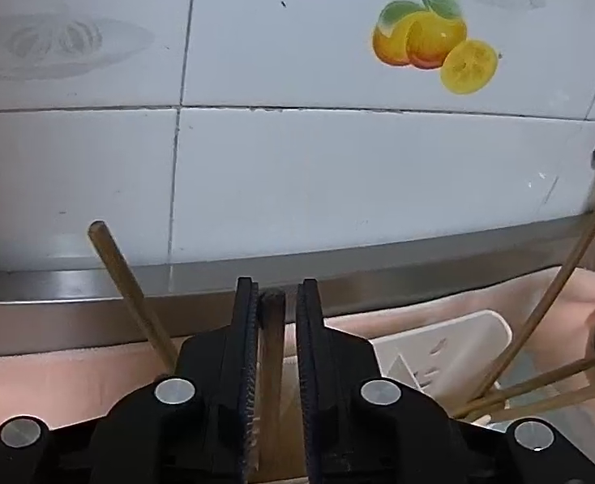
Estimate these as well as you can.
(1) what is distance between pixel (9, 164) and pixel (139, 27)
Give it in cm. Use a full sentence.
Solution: The 3D distance between pixel (9, 164) and pixel (139, 27) comes to 10.1 cm.
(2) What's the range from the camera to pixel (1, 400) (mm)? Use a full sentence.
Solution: From where the picture was taken, pixel (1, 400) is about 283 mm away.
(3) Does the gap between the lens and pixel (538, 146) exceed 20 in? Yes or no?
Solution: No.
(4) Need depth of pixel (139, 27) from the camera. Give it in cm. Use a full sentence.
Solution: In this image, the depth of pixel (139, 27) is roughly 20.6 cm.
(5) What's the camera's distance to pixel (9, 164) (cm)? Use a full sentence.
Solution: Pixel (9, 164) sits 22.8 cm from the camera.
